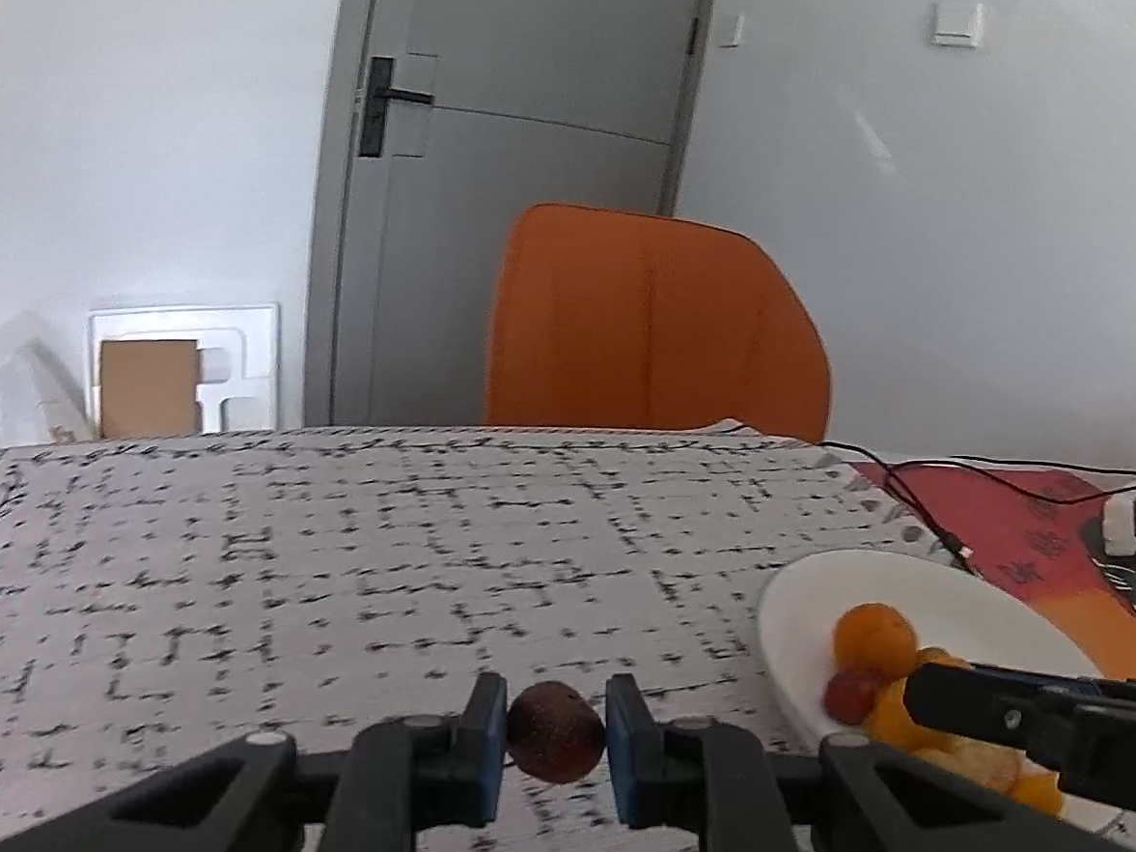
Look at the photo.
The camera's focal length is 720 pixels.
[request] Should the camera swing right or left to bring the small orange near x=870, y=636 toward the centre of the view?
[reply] right
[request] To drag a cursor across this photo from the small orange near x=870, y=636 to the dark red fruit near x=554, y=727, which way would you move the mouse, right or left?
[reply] left
